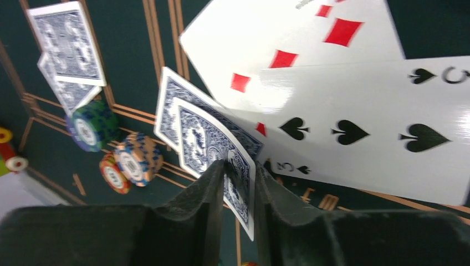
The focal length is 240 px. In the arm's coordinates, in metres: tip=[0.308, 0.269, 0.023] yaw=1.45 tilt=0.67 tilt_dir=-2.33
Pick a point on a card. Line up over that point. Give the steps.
Card: pixel (59, 21)
Where the gripper would land: (236, 178)
Offset right in the picture ≈ -0.173 m
Offset up in the picture ≈ 0.089 m
Picture right, in the arm's axes = (cos(yaw), sin(yaw)) = (cos(1.45), sin(1.45)) = (0.121, 0.993)
Picture up, in the arm's axes = (-sin(yaw), cos(yaw)) = (-0.993, 0.121)
Move = offset right × picture right + offset up × picture up = -0.173 × (0.121, 0.993) + 0.089 × (-0.993, 0.121) = (-0.109, -0.161) m
New position = tip + move = (0.308, 0.269) + (-0.109, -0.161) = (0.199, 0.108) m
Length of the move = √((-0.109)² + (-0.161)²) = 0.194 m
Lined up before moving (within 0.02 m)? 0.194 ≥ 0.02, so no
